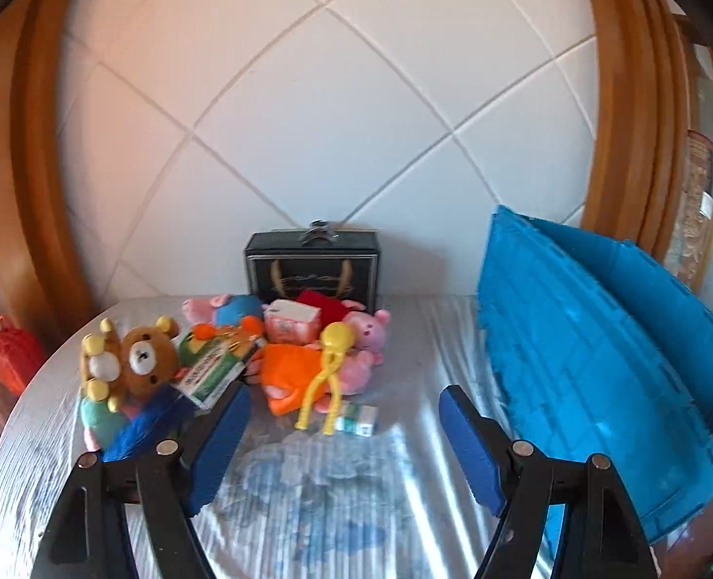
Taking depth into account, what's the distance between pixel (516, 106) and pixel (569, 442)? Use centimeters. 71 centimeters
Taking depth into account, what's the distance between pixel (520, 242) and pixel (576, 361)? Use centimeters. 22 centimeters
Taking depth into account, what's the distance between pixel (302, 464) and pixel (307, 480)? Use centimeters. 3 centimeters
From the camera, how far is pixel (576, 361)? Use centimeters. 25 centimeters
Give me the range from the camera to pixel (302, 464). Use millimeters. 371 millimeters
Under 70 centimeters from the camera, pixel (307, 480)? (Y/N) Y
